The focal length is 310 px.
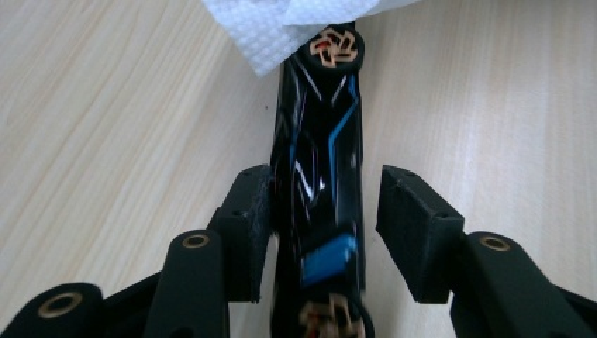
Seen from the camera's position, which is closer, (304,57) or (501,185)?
(304,57)

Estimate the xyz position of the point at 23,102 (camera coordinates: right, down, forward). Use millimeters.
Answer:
(-188, -45, 207)

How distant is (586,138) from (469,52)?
71 mm

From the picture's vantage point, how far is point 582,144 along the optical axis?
0.478 feet

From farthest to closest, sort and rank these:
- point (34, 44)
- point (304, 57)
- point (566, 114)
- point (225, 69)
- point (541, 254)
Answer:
point (34, 44)
point (225, 69)
point (566, 114)
point (541, 254)
point (304, 57)

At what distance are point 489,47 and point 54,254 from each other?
267mm

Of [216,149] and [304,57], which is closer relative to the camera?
[304,57]

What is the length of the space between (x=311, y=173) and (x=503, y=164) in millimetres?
113

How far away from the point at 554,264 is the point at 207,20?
0.782ft

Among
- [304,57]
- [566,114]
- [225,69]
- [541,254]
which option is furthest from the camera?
[225,69]

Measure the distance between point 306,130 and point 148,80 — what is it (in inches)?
6.00

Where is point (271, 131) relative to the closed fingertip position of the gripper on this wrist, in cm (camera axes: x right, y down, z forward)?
(-2.5, -2.7, 5.9)

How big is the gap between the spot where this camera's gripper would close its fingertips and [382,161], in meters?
0.056

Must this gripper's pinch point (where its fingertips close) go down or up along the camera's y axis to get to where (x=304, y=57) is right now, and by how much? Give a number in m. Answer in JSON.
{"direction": "up", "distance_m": 0.043}

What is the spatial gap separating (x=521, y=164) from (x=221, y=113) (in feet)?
0.525

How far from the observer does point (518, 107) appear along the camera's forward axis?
15.7 centimetres

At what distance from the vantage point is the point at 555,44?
0.167 m

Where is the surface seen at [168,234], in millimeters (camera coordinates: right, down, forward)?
(-67, 34, 158)

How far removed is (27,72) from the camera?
21.7 cm

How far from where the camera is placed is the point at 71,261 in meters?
0.160

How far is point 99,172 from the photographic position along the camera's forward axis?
0.178 meters

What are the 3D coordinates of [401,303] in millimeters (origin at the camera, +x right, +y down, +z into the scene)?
(46, 59, 132)

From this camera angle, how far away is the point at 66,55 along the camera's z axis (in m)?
0.217

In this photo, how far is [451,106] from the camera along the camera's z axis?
0.162 metres

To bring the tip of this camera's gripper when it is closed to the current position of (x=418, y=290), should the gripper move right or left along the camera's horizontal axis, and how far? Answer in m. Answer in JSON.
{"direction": "right", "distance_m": 0.020}

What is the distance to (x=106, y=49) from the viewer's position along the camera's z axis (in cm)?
21.4

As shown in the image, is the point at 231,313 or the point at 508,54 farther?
the point at 508,54
